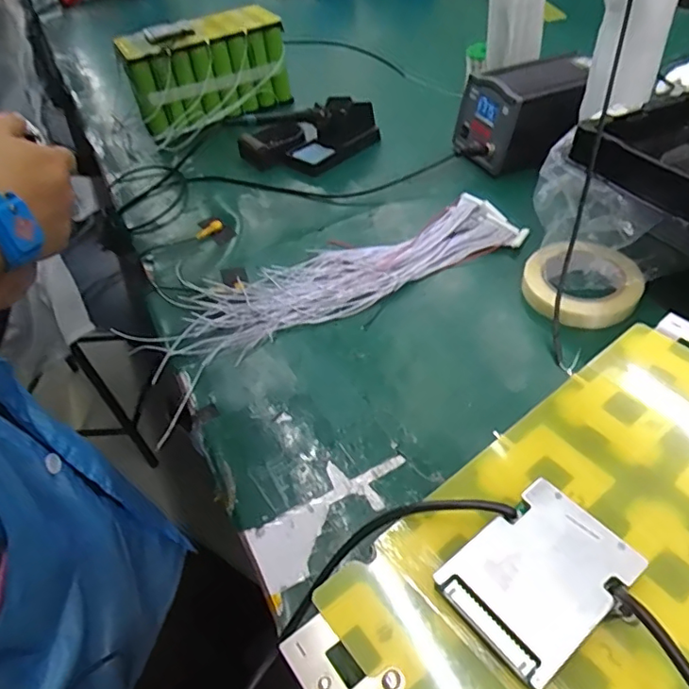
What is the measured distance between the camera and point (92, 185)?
1182 millimetres

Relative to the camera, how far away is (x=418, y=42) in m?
1.520

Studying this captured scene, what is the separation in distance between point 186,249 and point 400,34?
1175 mm

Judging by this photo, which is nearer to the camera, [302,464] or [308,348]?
[302,464]

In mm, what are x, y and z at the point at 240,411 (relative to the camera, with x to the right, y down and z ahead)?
(-99, 63, 523)

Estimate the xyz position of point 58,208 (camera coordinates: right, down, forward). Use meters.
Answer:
(-0.214, -0.102, 0.412)

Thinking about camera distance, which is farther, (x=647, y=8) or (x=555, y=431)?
(x=647, y=8)

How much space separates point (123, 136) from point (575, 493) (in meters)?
0.974

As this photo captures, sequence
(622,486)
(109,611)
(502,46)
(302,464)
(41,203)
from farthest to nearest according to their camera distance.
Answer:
(502,46), (109,611), (302,464), (41,203), (622,486)

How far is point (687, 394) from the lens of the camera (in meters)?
0.331

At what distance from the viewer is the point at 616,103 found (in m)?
0.621

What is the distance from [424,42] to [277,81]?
2.325 feet

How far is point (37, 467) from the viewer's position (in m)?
0.508

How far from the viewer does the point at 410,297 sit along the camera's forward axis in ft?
2.013

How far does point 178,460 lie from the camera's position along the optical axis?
131.7cm

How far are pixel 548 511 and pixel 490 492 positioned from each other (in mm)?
31

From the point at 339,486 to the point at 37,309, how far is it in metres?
0.743

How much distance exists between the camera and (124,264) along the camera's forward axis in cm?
100.3

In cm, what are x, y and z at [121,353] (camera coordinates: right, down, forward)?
(-59.2, 2.4, 146.1)

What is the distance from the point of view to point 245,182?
0.830 metres

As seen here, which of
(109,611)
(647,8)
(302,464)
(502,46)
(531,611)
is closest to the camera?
(531,611)

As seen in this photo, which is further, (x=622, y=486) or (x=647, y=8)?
(x=647, y=8)

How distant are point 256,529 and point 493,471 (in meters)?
0.220
